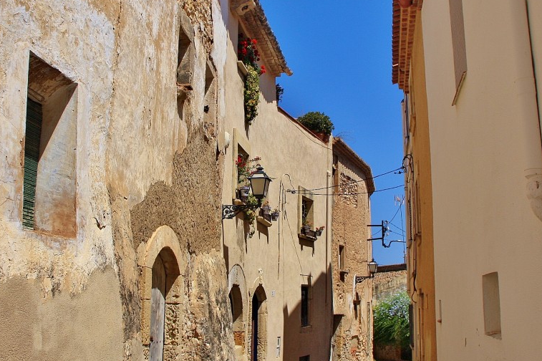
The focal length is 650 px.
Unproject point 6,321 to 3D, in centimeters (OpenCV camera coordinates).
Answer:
(-165, 88, 402)

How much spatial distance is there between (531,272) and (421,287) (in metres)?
8.88

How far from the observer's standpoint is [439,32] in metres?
7.01

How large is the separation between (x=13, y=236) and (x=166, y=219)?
3.51 m

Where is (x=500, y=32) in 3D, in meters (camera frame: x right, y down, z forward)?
(1.30, -0.84, 3.73)

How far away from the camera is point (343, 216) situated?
23.8 metres

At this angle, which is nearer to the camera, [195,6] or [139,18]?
[139,18]

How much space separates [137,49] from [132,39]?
0.21 metres

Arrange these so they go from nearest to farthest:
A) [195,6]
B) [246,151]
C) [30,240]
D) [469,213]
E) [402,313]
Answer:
[30,240] → [469,213] → [195,6] → [246,151] → [402,313]

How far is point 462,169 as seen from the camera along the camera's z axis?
222 inches

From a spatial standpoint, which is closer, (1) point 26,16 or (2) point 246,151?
(1) point 26,16

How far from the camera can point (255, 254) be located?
45.0 ft

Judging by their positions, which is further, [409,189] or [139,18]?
[409,189]

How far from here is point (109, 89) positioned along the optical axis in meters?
5.94

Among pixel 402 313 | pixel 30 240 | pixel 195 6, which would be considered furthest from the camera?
pixel 402 313

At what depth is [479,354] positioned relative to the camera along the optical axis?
5013mm

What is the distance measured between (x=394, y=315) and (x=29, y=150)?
2950cm

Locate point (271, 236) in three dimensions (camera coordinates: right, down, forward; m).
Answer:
(0.01, 1.30, 15.27)

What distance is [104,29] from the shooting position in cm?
583

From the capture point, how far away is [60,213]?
5099mm

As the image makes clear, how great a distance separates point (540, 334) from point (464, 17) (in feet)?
9.50

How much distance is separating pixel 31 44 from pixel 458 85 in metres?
3.39

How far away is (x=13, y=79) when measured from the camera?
432 cm
